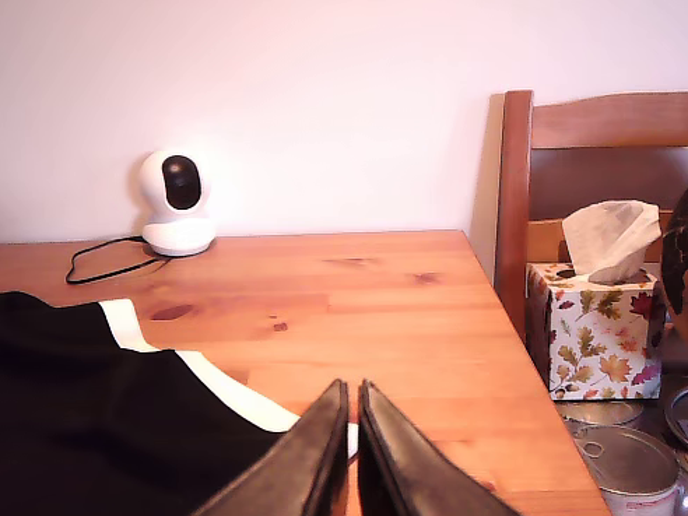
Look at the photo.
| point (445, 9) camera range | 77 centimeters |
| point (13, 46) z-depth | 81 centimeters |
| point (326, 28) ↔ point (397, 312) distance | 38 centimeters |
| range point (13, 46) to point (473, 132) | 60 centimeters |
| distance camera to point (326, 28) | 79 centimeters |
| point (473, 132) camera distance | 83 centimeters |
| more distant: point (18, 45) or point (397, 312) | point (18, 45) |
